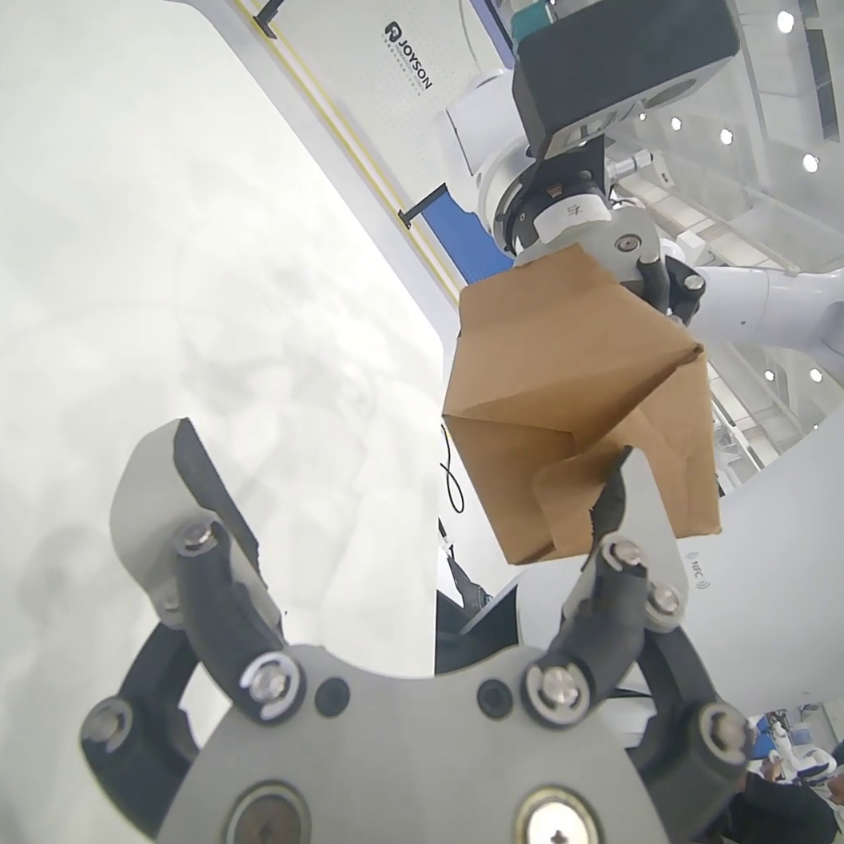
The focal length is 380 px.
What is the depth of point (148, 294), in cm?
25.1
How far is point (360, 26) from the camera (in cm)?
212.1
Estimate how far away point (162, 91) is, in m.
0.329
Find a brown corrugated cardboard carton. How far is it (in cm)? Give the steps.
Location: (569, 370)
Edge pixels: (445, 421), (706, 379)
Size in pixels = sqrt((706 - 445)^2 + (421 - 379)^2) = 264 px
Actual size ≈ 8.0 cm
Distance = focal length * actual size / size in pixels = 380 * 8.0 / 264 = 11.5 cm
